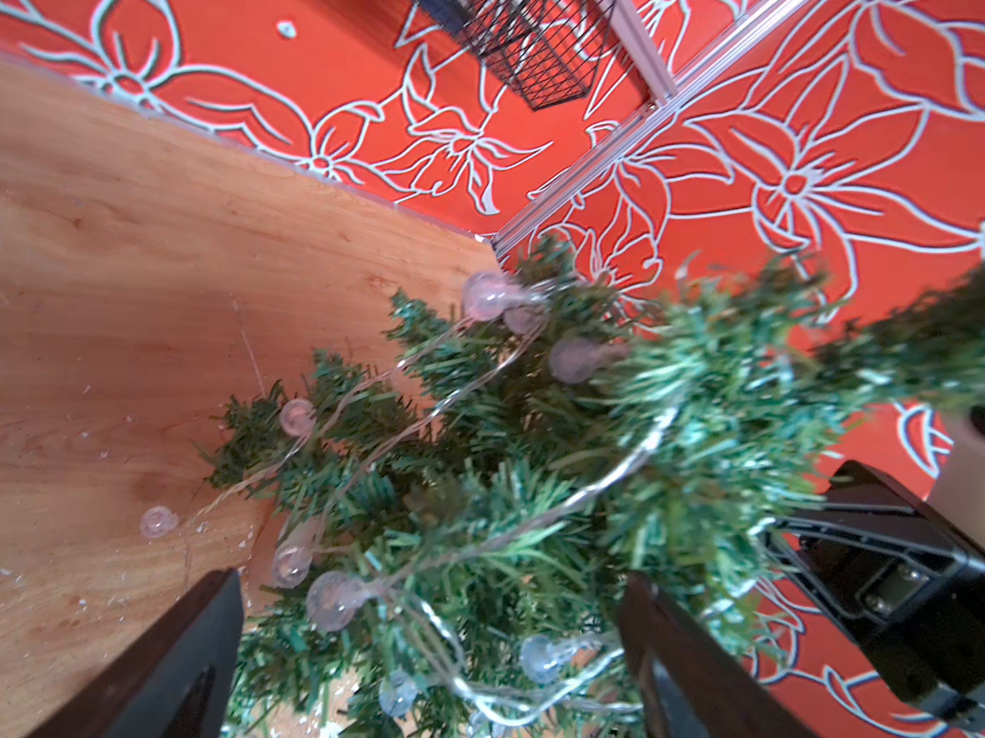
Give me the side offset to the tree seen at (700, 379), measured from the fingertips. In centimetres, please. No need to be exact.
From here, 8 cm to the right.
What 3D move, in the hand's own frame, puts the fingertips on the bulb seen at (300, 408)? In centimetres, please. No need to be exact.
Go 7 cm to the left, 3 cm down and 11 cm forward.
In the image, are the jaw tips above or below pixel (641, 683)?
The jaw tips appear above pixel (641, 683) in the image.
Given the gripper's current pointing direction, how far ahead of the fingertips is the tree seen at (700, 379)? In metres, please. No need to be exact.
0.04 m.
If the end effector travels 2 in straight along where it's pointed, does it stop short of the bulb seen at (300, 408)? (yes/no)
Yes.
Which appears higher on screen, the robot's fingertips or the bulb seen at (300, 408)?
The bulb seen at (300, 408) is higher in the picture.
